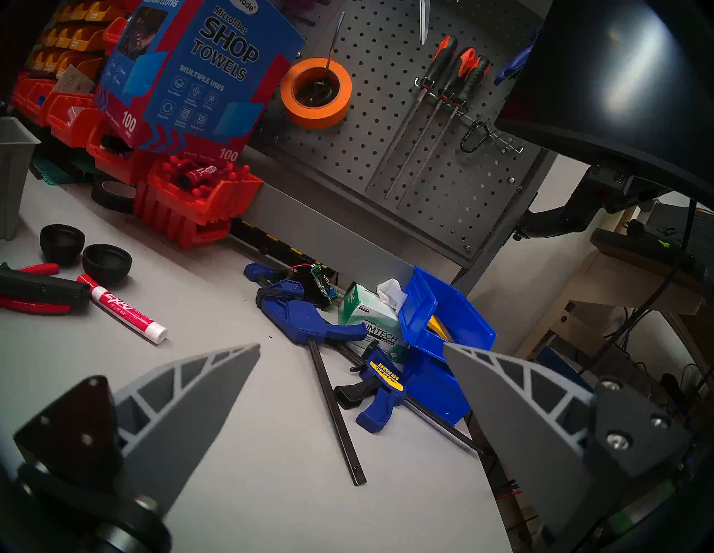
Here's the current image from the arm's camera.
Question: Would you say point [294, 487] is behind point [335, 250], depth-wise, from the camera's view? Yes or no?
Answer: no

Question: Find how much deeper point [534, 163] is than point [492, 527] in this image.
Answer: 227 millimeters

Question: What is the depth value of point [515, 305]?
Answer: 678 millimeters

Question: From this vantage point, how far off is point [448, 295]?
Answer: 513 millimeters

